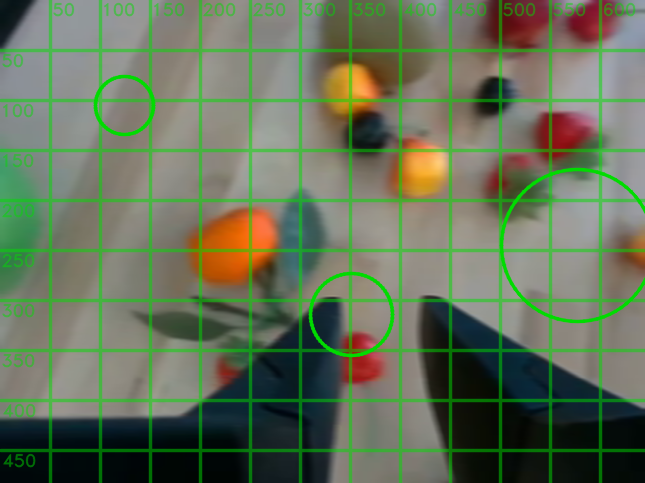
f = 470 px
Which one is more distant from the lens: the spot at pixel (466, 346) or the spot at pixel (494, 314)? The spot at pixel (494, 314)
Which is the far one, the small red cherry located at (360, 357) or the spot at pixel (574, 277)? The spot at pixel (574, 277)
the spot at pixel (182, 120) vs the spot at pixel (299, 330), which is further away The spot at pixel (182, 120)
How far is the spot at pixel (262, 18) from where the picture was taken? 29.9 centimeters
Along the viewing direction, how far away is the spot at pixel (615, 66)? 33.3 centimeters
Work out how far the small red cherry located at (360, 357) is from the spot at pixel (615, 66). 28.8 centimeters
